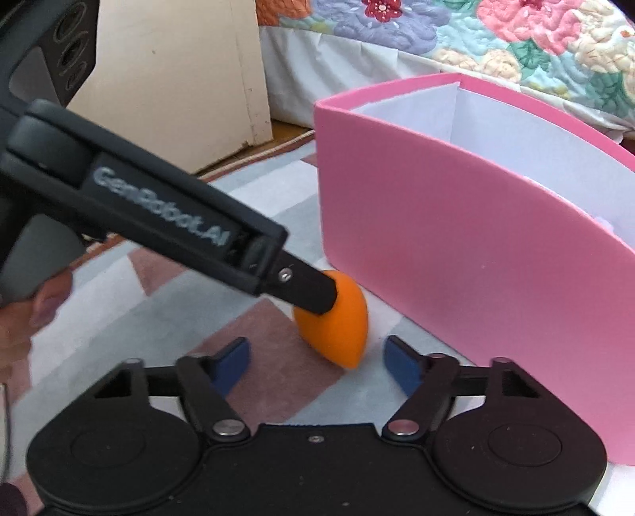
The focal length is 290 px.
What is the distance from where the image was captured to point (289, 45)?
1.089 ft

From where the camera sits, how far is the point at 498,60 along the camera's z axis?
8.97 inches

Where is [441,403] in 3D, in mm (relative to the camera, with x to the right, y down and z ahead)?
(32, 33, 66)

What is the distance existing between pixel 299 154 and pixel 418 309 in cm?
23.7

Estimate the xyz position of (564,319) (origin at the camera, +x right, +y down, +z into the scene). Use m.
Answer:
(0.112, 0.020, 0.097)

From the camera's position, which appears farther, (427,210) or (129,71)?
(129,71)

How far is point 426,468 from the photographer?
0.045 m

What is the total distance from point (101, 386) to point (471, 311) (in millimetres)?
168

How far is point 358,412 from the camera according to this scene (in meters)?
0.144

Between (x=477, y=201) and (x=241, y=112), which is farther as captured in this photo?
(x=241, y=112)

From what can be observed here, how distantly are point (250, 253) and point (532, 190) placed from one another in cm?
10.7

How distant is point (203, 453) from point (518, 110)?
0.328 meters

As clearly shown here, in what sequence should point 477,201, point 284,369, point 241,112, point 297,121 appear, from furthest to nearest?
point 297,121, point 241,112, point 284,369, point 477,201

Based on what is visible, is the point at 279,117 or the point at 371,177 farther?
the point at 279,117

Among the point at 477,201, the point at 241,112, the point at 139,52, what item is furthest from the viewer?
the point at 241,112

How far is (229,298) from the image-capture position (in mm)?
198

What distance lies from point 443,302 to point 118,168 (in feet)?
0.539

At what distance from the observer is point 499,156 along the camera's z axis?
248 millimetres

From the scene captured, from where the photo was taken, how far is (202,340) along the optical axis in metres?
0.178

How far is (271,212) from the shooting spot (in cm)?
25.7

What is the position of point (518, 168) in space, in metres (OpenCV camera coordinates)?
(0.209, -0.110, 0.238)

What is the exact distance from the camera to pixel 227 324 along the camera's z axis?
0.607 ft

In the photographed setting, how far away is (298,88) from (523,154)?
0.313 metres
